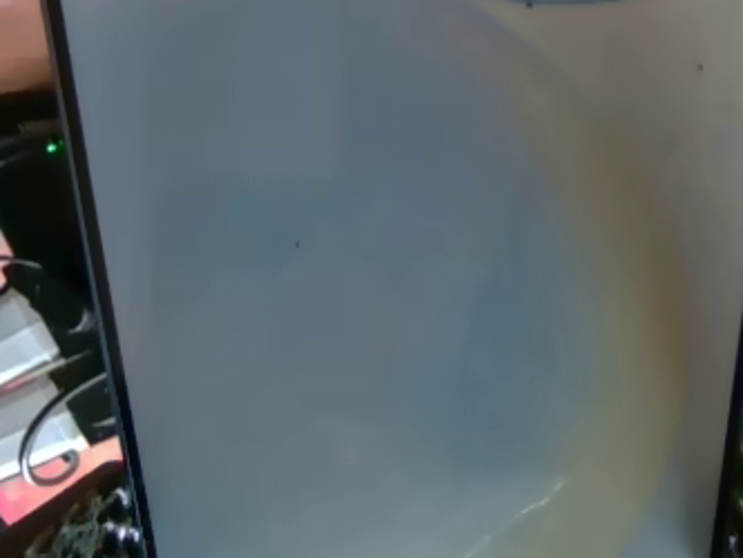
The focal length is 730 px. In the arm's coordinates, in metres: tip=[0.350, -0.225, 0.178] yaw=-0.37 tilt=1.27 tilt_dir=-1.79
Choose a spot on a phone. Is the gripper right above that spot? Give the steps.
Phone: at (425, 242)
Spot straight below the gripper: (439, 499)
Offset right in the picture ≈ 0.014 m
Offset up in the picture ≈ 0.013 m
Picture right, in the arm's axes = (cos(yaw), sin(yaw)) = (cos(-0.37), sin(-0.37)) = (0.932, -0.362)
Picture up, in the arm's axes = (-sin(yaw), cos(yaw)) = (0.362, 0.932)
Move = offset right * picture right + offset up * picture up = 0.014 * (0.932, -0.362) + 0.013 * (0.362, 0.932) = (0.018, 0.007) m
Goal = tip + move = (0.350, -0.225) + (0.018, 0.007) = (0.368, -0.218) m
Distance to move = sqrt(0.018^2 + 0.007^2) = 0.019 m
Lined up (within 0.02 m)? 0.019 < 0.02, so yes
